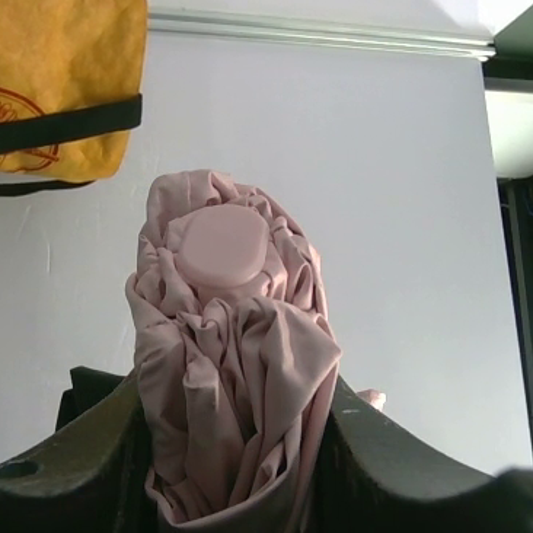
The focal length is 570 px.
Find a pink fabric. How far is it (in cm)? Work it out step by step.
Location: (238, 367)
Edges: (147, 415), (331, 396)
Span in the image = sqrt((331 - 147)^2 + (415 - 396)^2) = 185 px
Physical span ≈ 3.1 cm
Depth = focal length * physical span / span in the image = 570 * 3.1 / 185 = 9.6 cm
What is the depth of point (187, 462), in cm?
9.4
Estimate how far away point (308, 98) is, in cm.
93.0
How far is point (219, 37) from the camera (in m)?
0.898
